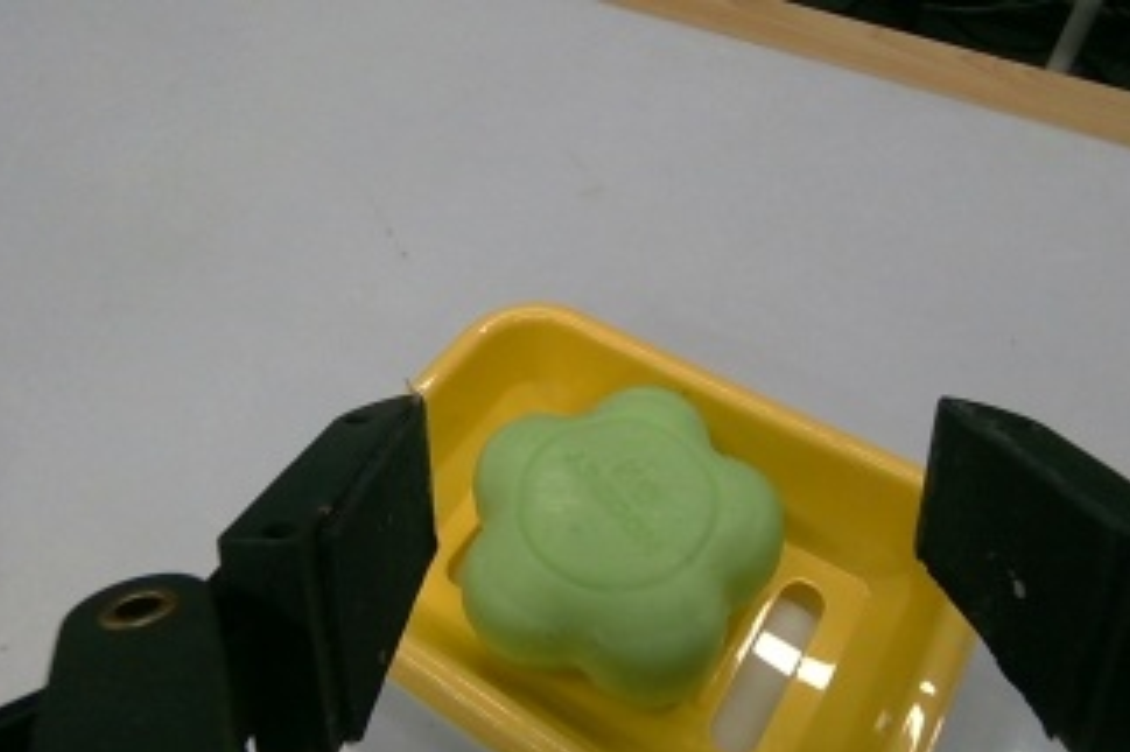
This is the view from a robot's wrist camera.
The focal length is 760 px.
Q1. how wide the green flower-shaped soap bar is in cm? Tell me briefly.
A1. I'd put it at 5.9 centimeters.

